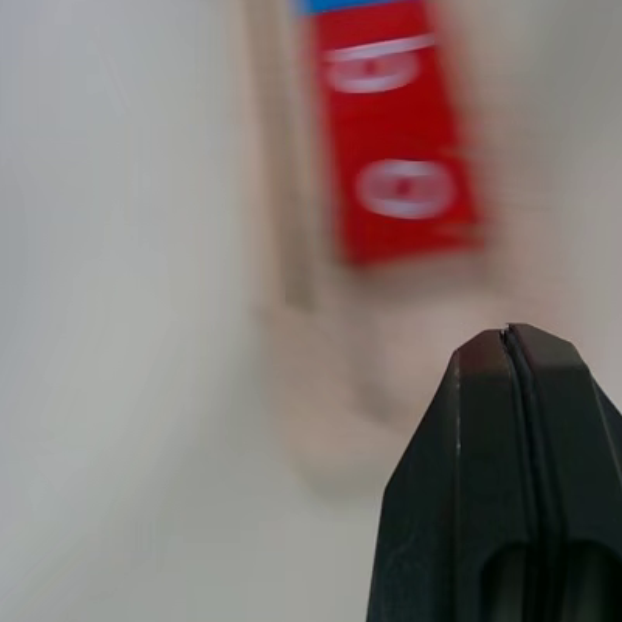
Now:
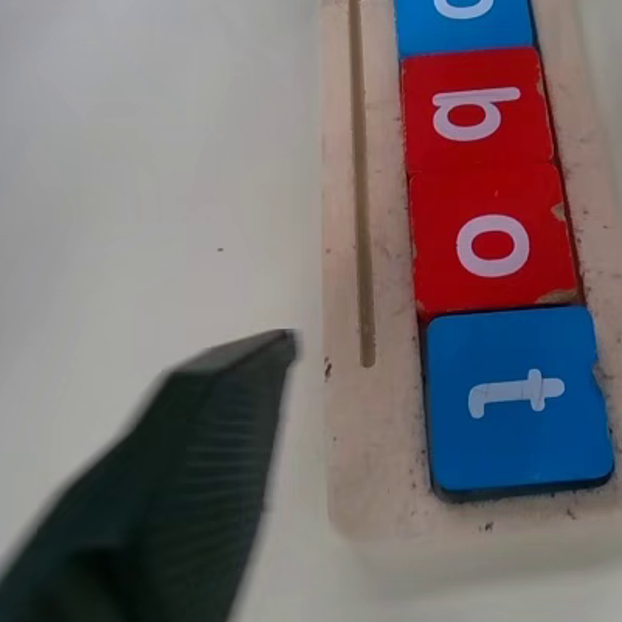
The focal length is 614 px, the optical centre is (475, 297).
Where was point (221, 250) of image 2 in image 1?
[174, 255]
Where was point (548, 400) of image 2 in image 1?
moved
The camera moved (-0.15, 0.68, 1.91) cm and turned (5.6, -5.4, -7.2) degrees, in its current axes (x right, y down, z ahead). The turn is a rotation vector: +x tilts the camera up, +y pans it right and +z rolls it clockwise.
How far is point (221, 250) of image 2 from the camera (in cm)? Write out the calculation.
Same point in image 1: (174, 255)
Lens distortion: small
With the camera's turn undone = (174, 255) rotated by (-5.6, 5.4, 7.2) degrees = (247, 283)
Parallax in y = 283 − 250 = 33 px
Pixels from centre = 283 − 297 = -14 px
Depth = (focal length × move down − pixels from centre × move ahead) ÷ parallax = (614 × 0.68 − (-14) × 1.91) ÷ 33 = (417.52 − (-26.74)) ÷ 33 = 444.26 ÷ 33 = 13.5 cm
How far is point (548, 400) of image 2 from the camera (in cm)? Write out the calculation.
Same point in image 1: it moved, so can't triangulate
Depth ≈ 10.8 cm
